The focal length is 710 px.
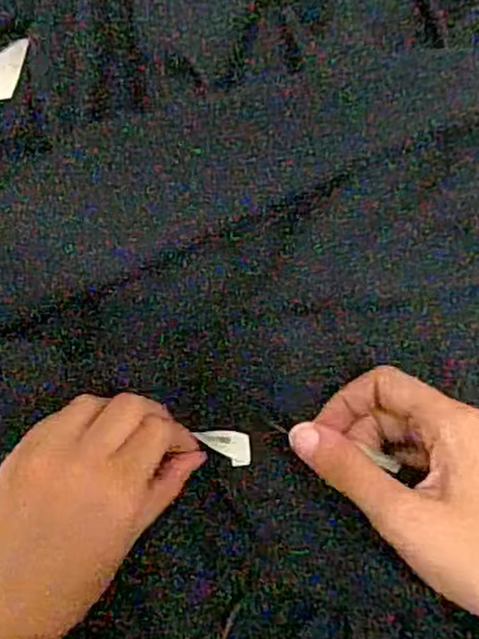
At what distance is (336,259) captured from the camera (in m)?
0.412

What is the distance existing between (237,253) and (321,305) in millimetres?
56

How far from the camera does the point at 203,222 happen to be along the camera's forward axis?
16.52 inches

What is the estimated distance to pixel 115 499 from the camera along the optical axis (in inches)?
12.53

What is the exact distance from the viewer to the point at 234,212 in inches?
16.57

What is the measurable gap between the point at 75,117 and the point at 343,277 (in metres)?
0.185

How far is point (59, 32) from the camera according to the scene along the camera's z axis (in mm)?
421

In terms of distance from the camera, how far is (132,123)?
0.422m

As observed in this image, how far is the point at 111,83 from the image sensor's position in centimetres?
42.2

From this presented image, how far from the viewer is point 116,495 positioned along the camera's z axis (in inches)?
12.54

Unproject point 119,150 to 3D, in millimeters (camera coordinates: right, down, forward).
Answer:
(-74, -102, 420)

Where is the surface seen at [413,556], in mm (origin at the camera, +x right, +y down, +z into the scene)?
(67, 94, 296)

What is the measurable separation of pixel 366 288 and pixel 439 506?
5.73 inches

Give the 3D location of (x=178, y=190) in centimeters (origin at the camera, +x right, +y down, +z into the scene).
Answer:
(-3.8, -7.7, 42.0)

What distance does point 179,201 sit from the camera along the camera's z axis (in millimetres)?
419

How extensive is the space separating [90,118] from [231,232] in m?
0.110
